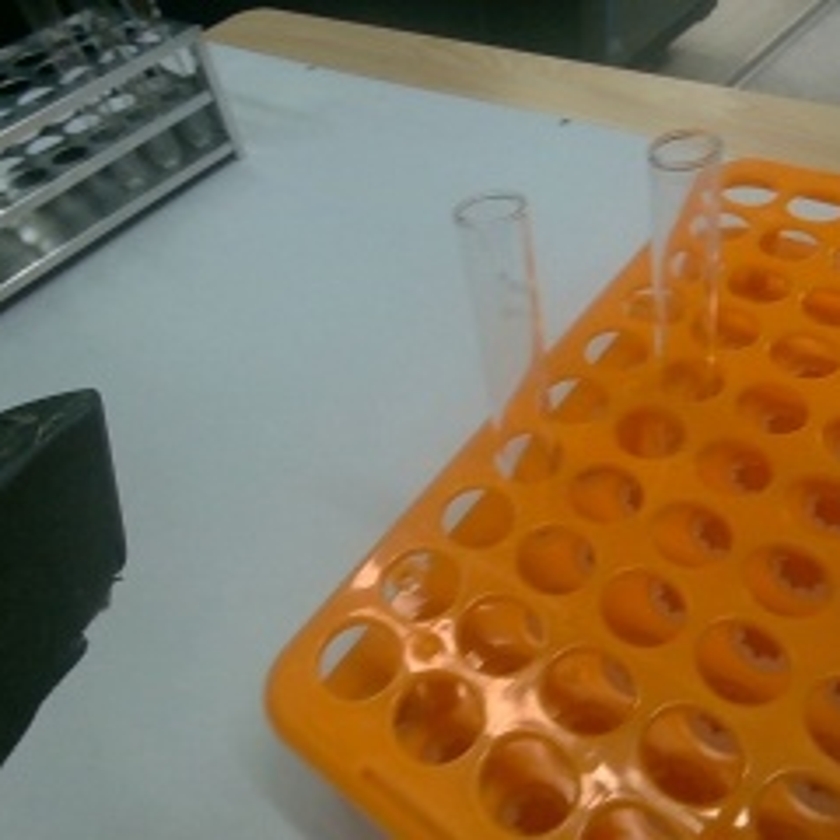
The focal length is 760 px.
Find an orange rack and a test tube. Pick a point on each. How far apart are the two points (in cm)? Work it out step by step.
Orange rack: at (614, 656), depth ≈ 15.9 cm
Test tube: at (680, 148), depth ≈ 16.3 cm
Gap in the image plane ≈ 10.9 cm
Depth gap = 16.3 - 15.9 = 0.4 cm
Straight-line distance = sqrt(gap in the image plane^2 + depth gap^2) = sqrt(10.9^2 + 0.4^2) = 10.9 cm
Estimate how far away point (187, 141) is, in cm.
41.4
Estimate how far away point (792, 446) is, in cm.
18.6
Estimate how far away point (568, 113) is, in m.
0.453
